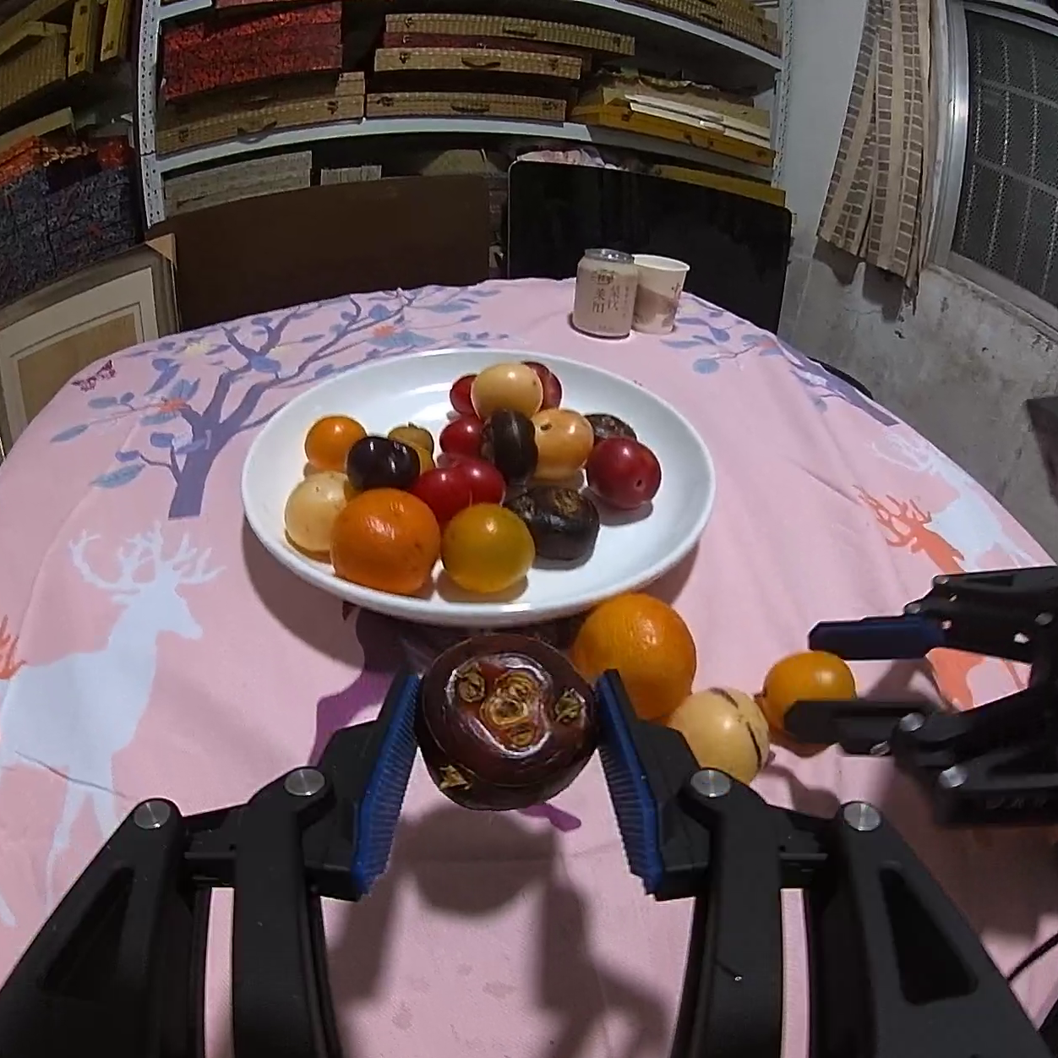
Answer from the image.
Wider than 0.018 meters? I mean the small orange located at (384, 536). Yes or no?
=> yes
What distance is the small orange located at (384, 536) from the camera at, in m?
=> 0.194 meters
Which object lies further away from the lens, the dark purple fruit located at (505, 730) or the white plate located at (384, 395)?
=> the white plate
